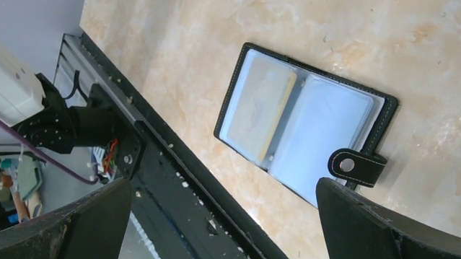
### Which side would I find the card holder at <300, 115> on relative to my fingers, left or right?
right

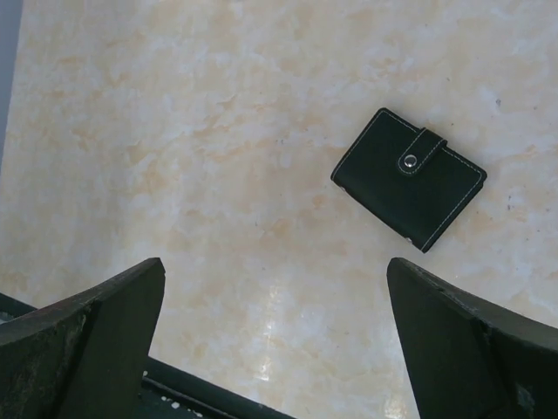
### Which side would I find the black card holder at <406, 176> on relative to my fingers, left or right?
right

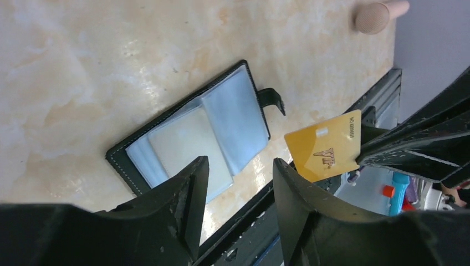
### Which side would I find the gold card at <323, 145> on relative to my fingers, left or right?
right

